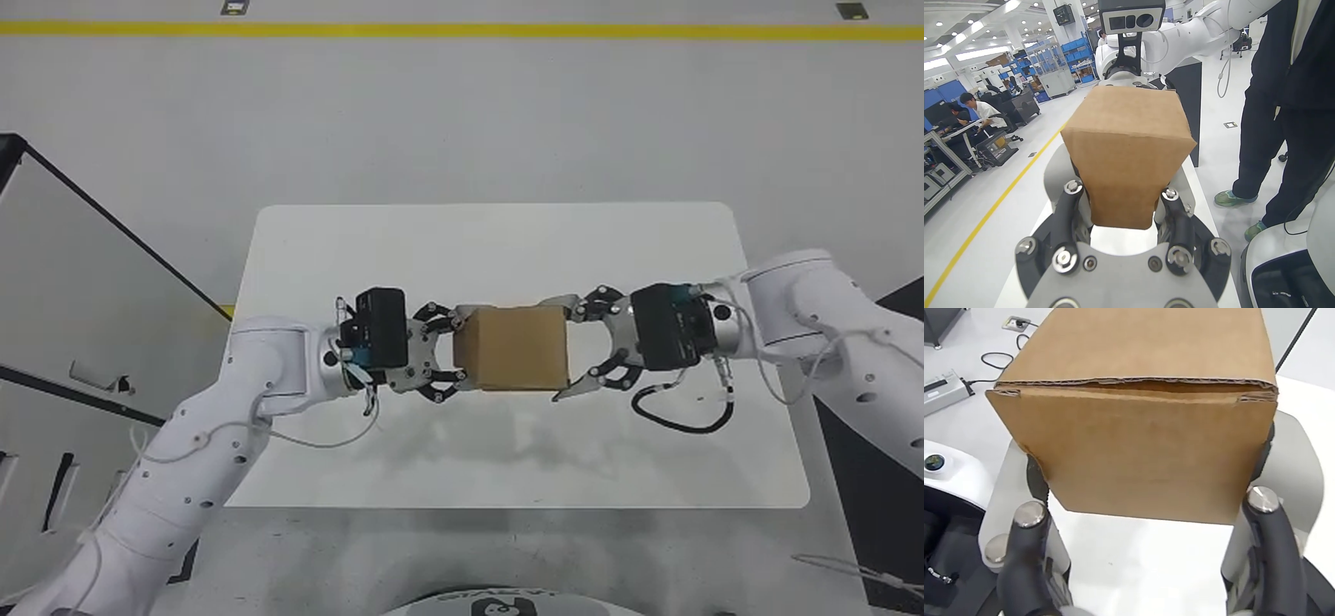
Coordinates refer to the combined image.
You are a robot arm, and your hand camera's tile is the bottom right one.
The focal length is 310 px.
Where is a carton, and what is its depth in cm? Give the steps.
Location: (1139, 425)
Edges: (992, 405), (1277, 387)
Apparent span = sqrt((1277 - 992)**2 + (405 - 387)**2) = 286 px
Actual span ~ 8.6 cm
Distance = focal length * actual span / apparent span = 310 * 8.6 / 286 = 9.3 cm
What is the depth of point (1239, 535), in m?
0.084
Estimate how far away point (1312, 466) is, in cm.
8.8
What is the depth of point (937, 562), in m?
0.781
